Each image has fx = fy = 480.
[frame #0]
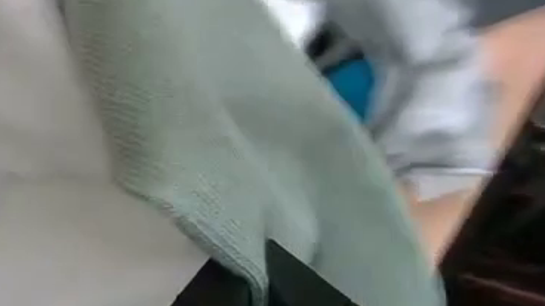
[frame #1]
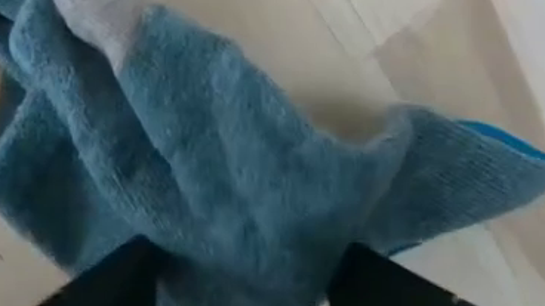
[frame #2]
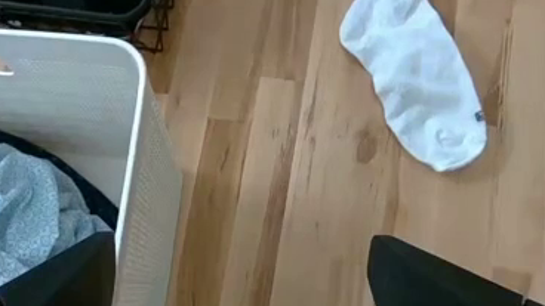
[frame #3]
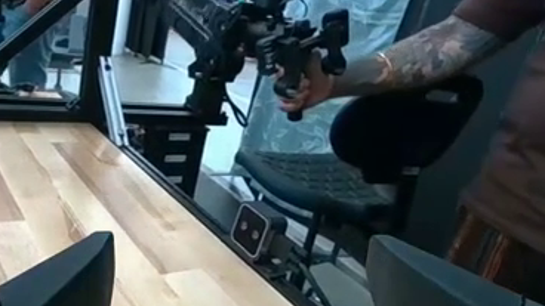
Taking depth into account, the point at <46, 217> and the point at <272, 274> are 237 mm apart.
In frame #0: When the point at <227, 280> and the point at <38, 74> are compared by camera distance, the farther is the point at <38, 74>.
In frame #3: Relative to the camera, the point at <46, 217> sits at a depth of 459 mm.
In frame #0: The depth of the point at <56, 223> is 179 mm.
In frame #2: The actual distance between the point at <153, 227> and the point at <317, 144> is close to 203 mm.
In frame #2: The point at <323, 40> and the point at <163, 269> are 277 mm apart.
